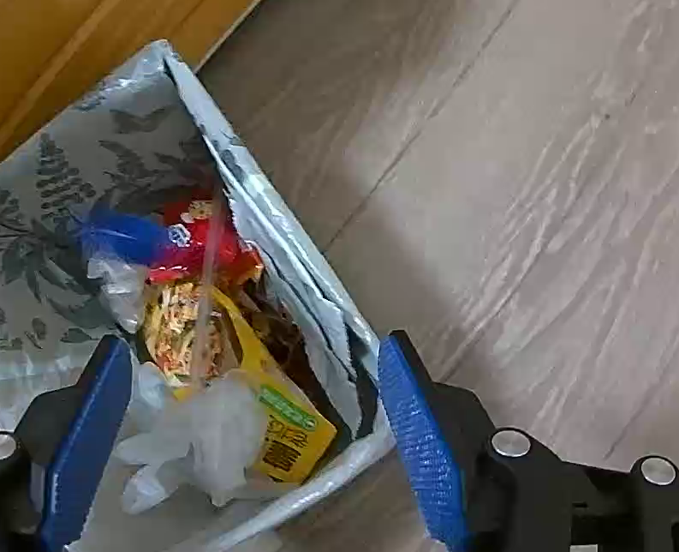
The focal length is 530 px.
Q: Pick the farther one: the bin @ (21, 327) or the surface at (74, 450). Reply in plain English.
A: Of the bin @ (21, 327) and the surface at (74, 450), the one with the larger depth is the bin @ (21, 327).
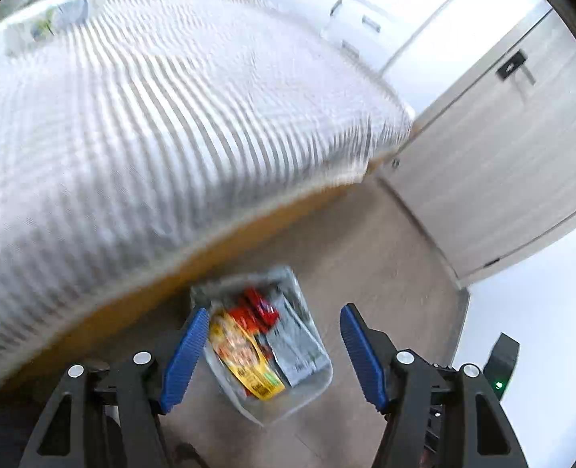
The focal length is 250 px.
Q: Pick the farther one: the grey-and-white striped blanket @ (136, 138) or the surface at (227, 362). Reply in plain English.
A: Of the grey-and-white striped blanket @ (136, 138) and the surface at (227, 362), the one with the larger depth is the surface at (227, 362).
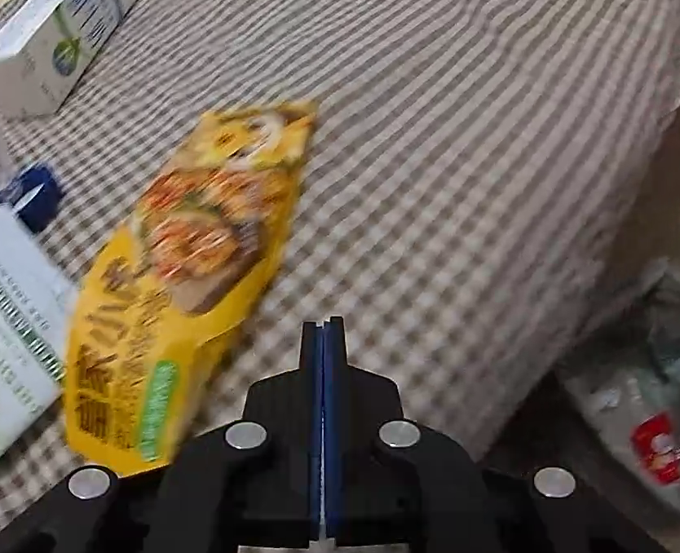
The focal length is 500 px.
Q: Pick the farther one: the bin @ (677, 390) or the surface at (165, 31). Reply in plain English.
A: Of the bin @ (677, 390) and the surface at (165, 31), the one with the larger depth is the bin @ (677, 390).
